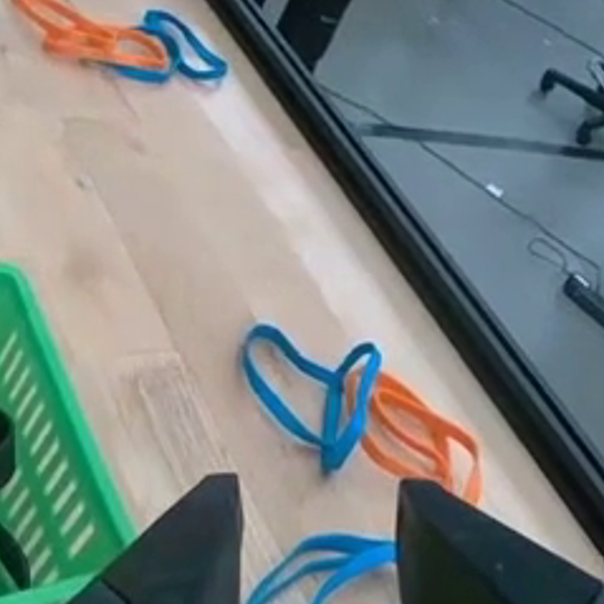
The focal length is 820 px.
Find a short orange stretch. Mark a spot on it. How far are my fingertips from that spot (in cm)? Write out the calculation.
Where the fingertips would meet: at (325, 507), depth ≈ 10.9 cm
Short orange stretch: at (84, 39), depth ≈ 46.8 cm
Forward = object depth − fingertip depth = 46.8 − 10.9 = 35.9 cm
Right of the fingertips ≈ -10.3 cm
Down from the fingertips ≈ -20.7 cm
Straight-line distance = √(forward² + right² + down²) = √(35.9² + (-10.3)² + (-20.7)²) = 42.7 cm
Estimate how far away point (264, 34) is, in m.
0.545
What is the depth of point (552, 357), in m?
2.026
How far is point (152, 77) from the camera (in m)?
0.477
